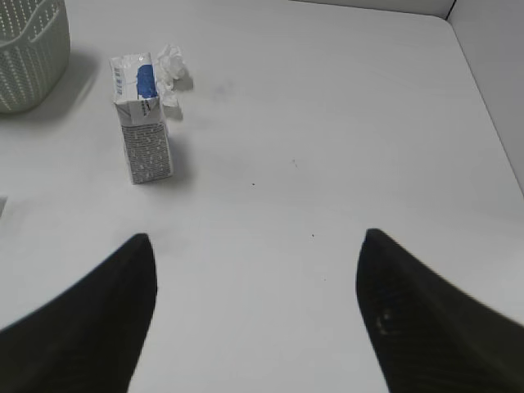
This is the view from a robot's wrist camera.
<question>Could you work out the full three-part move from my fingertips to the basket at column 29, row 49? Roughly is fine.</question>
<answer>The move is 208 millimeters to the left, 29 millimeters up and 298 millimeters forward.</answer>
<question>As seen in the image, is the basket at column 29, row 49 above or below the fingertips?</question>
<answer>In the image, the basket at column 29, row 49 is above the fingertips.</answer>
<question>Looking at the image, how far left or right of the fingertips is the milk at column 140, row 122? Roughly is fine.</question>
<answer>Probably 94 millimeters to the left.</answer>
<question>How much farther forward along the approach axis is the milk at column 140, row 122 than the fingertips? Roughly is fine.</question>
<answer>224 millimeters along the approach axis.</answer>
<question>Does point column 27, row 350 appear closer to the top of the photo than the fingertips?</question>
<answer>No.</answer>
